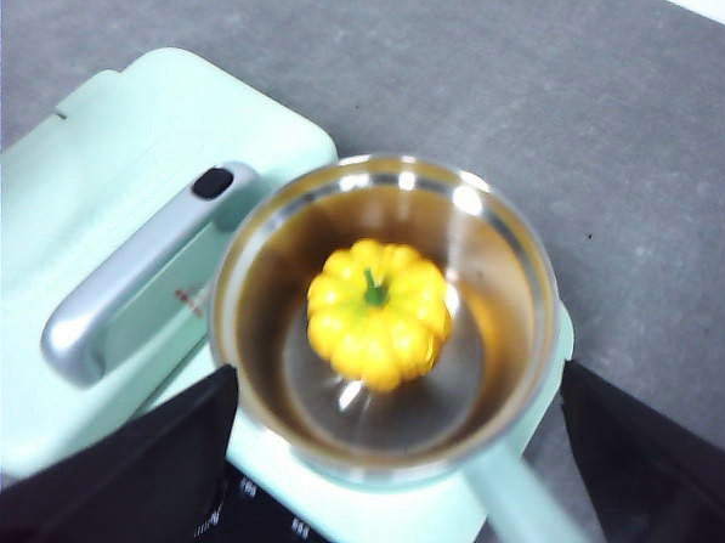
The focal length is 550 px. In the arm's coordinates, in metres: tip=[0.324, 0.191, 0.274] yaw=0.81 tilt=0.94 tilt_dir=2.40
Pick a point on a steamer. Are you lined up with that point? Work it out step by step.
Steamer: pixel (488, 355)
Spot straight below the gripper: (406, 471)
Gap right in the picture ≈ 0.044 m
Gap up in the picture ≈ 0.070 m
Picture right, in the arm's axes = (cos(yaw), sin(yaw)) = (cos(0.81), sin(0.81)) = (0.689, 0.724)
Picture up, in the arm's axes = (-sin(yaw), cos(yaw)) = (-0.724, 0.689)
Move = gap right × picture right + gap up × picture up = 0.044 × (0.689, 0.724) + 0.070 × (-0.724, 0.689) = (-0.020, 0.080) m
New position = tip + move = (0.324, 0.191) + (-0.020, 0.080) = (0.304, 0.271) m
Distance to move = √((-0.020)² + 0.080²) = 0.082 m
Lined up (within 0.02 m)? 0.082 ≥ 0.02, so no
